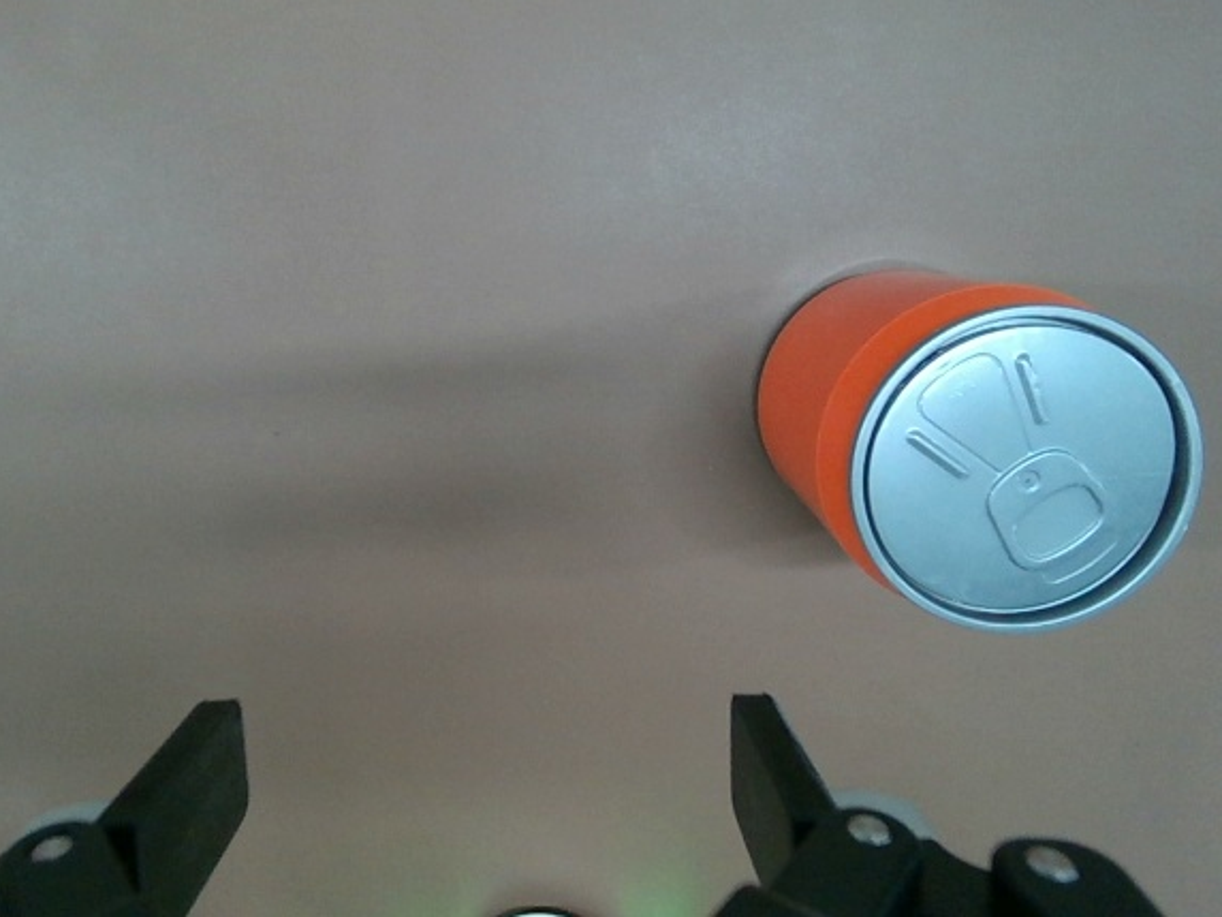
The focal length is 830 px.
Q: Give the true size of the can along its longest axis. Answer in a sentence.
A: Judging from the image, the can is about 24.8 centimeters long.
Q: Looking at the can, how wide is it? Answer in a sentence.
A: For the can, the width is 16.2 centimeters.
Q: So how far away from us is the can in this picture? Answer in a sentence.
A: The z-distance from the camera to the can is 39.7 centimeters.
